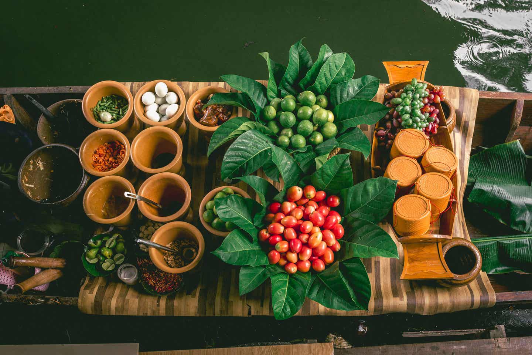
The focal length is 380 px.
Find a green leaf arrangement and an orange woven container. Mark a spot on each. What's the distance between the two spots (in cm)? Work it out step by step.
Green leaf arrangement: at (296, 83), depth ~ 104.1 cm
Orange woven container: at (435, 190), depth ~ 96.8 cm
Difference in the image plane ~ 45.9 cm
Depth difference = 104.1 - 96.8 = 7.3 cm
Distance = sqrt(difference in the image plane**2 + depth difference**2) = sqrt(45.9**2 + 7.3**2) = 46.5 cm
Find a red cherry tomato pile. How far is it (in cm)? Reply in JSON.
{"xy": [303, 230], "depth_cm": 85.2}
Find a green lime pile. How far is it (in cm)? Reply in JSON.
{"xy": [300, 119], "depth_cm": 96.9}
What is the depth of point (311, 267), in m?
0.870
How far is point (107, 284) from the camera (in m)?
1.044
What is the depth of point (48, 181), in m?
1.091
